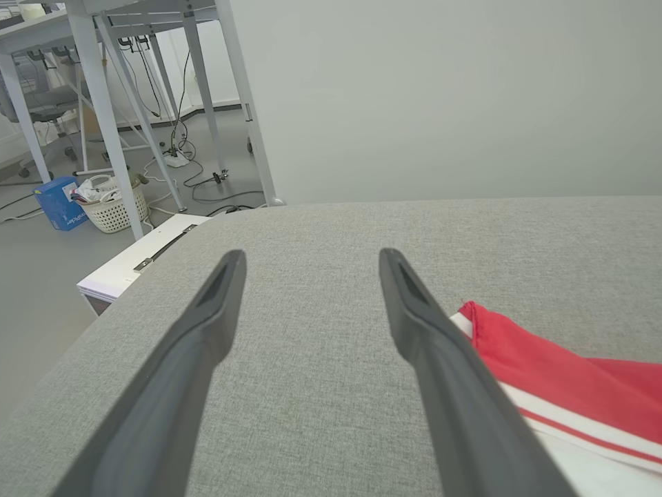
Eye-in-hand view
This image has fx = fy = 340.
In this image, is the surface at (419, 224) over 70 cm away from the camera? No
Which has the lower depth value, the surface at (78, 237) or the surface at (458, 125)? surface at (458, 125)
Tell me how far into the scene the surface at (73, 163) sits, measured from the camera. Answer in centimetres. Number only. 220.1
Camera distance of the surface at (192, 349) (centimetres)? Number only. 7.1
Does the surface at (92, 227) fall at a range of less than 290 cm from the camera? Yes
How far from the surface at (419, 224) is the surface at (42, 31) (centimetres)? Number only. 140.0
